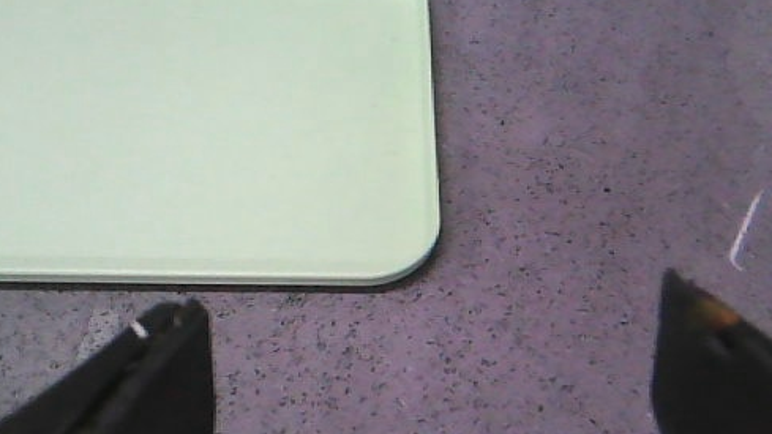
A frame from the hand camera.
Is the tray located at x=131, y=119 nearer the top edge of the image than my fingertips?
Yes.
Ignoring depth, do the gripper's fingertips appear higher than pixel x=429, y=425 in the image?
Yes.
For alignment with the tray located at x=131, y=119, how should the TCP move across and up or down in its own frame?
Left: 154 mm / down: 64 mm.
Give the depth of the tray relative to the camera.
412 mm.
